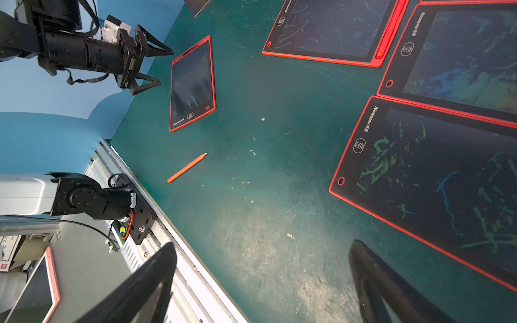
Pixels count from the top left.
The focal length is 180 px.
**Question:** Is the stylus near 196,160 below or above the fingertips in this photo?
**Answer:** above

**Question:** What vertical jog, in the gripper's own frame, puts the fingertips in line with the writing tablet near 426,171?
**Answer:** down: 0.028 m

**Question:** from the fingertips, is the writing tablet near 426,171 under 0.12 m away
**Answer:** no

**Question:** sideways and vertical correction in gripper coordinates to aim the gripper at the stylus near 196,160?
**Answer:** left: 0.141 m / down: 0.102 m

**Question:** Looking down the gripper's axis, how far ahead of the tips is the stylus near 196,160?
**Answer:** 0.281 m

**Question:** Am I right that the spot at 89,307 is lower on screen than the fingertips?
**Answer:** yes

